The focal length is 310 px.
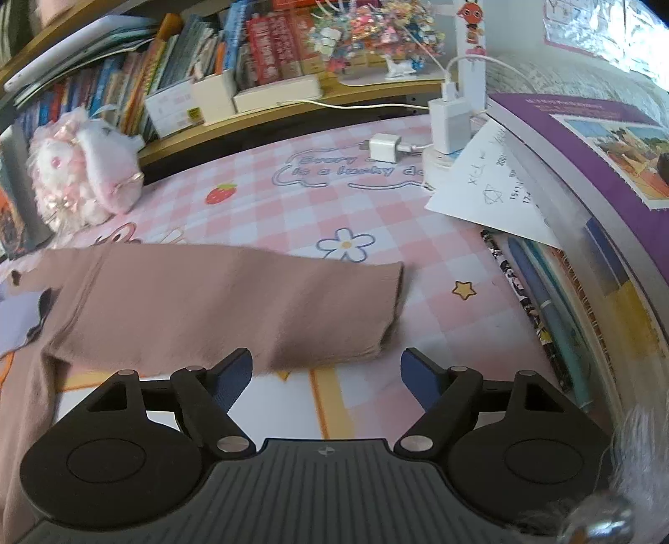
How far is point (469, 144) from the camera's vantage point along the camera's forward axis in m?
0.207

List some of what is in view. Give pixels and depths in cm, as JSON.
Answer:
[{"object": "paper sheet", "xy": [489, 180], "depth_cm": 18.0}, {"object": "pink sleeve", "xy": [234, 301], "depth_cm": 20.8}]

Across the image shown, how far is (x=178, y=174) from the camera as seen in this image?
40.1 cm

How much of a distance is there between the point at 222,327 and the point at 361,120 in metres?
0.364

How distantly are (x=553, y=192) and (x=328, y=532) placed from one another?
159mm

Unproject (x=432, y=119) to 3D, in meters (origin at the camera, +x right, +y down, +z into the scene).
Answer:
(0.094, -0.139, 0.234)

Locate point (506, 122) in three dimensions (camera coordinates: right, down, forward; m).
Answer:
(0.098, -0.083, 0.130)

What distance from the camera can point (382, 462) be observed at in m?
0.051

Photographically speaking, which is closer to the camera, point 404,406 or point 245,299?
point 404,406

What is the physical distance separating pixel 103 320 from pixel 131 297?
0.124ft

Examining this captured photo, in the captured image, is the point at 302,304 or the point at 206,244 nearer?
the point at 302,304

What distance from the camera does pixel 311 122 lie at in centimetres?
41.5

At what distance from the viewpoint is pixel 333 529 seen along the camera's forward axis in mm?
36

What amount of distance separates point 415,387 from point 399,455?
0.059 meters

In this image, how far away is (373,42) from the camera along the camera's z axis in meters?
0.352

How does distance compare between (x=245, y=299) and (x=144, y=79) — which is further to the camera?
(x=144, y=79)

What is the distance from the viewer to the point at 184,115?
1.332 ft

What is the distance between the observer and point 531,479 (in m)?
0.039
